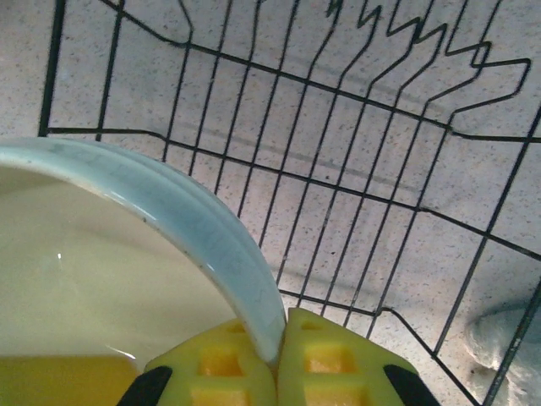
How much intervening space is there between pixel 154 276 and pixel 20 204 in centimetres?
4.8

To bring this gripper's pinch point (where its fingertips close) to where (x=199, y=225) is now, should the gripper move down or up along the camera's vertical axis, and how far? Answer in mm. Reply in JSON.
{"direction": "up", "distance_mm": 31}

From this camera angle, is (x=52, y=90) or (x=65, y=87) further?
(x=65, y=87)

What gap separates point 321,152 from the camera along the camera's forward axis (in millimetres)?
309

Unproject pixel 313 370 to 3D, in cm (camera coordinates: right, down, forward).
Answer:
(0.9, 3.6, 7.2)

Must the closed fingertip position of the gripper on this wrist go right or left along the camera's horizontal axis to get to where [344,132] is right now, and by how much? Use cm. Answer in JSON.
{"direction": "right", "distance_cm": 6.6}

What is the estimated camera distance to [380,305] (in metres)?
0.340

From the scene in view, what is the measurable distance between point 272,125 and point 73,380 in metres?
0.240

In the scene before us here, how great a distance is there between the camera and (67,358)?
126 mm

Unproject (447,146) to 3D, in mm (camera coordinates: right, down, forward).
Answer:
(165, -56, 308)

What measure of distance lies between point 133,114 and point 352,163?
0.206m

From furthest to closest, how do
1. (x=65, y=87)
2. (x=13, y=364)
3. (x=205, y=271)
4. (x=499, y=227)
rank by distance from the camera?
1. (x=499, y=227)
2. (x=65, y=87)
3. (x=13, y=364)
4. (x=205, y=271)

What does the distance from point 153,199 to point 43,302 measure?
0.091 m

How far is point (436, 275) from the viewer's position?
33.5 cm

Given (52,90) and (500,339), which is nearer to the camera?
(52,90)

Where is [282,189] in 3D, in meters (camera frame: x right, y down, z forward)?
(0.011, -0.016, 0.316)

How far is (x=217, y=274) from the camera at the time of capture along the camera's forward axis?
0.217 ft

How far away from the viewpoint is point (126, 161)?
0.072 metres

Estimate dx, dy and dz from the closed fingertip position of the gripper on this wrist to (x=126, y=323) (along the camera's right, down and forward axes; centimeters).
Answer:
(-5.9, 1.2, 3.7)

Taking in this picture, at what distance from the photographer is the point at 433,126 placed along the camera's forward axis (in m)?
0.303

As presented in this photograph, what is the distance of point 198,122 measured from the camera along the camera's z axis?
302mm

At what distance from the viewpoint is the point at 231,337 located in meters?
0.075

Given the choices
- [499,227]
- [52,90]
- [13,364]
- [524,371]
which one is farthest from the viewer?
[499,227]

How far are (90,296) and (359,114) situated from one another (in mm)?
259

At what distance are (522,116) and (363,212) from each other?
169 millimetres

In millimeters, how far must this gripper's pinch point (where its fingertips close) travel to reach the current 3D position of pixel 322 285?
253

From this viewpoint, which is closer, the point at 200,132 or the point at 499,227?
the point at 200,132
